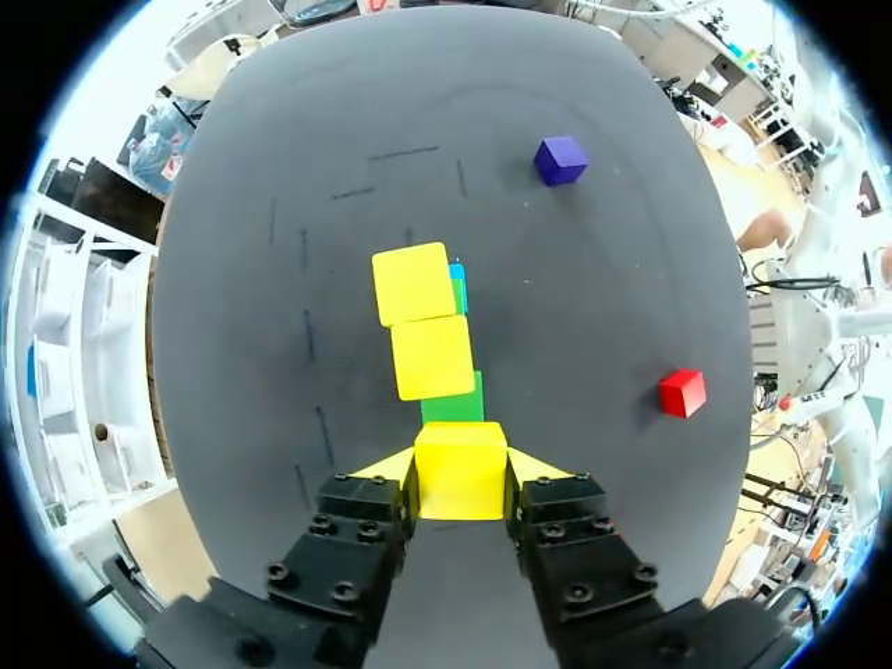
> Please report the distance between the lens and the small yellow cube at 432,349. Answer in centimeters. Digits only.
11.2
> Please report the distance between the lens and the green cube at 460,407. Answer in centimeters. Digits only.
14.2
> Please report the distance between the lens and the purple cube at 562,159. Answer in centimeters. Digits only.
18.3
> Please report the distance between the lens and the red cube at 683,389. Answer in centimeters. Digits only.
18.1
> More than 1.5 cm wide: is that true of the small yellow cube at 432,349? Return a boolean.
true
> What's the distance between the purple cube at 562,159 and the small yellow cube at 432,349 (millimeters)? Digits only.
181
